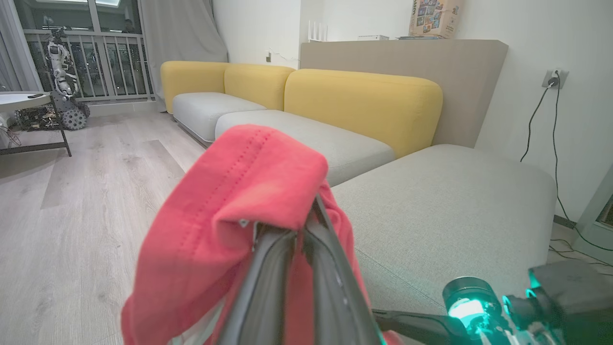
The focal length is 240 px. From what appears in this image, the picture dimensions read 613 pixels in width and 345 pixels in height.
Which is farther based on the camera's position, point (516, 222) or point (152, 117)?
point (152, 117)

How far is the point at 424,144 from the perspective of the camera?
1333 mm

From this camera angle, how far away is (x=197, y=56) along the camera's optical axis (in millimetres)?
3098

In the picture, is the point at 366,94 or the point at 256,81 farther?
the point at 256,81

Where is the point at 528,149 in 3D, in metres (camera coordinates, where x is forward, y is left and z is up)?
(1.212, -1.209, 0.078)

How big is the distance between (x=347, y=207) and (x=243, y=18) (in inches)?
115.75

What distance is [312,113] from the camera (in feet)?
5.807

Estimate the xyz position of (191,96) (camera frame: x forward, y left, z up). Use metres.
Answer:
(2.265, 1.102, 0.661)

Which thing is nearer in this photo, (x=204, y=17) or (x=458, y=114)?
(x=458, y=114)

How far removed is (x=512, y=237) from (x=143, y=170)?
6.061ft

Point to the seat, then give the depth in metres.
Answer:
(455,201), 0.652 metres

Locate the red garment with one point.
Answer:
(239,191)

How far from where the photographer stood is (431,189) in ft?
2.311

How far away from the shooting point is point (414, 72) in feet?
4.660

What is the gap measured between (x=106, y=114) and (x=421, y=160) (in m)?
3.496

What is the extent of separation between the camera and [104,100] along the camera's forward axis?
290.3 cm

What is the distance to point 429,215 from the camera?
0.587 meters

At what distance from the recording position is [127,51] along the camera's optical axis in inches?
114.40

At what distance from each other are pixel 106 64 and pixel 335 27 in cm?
284.0
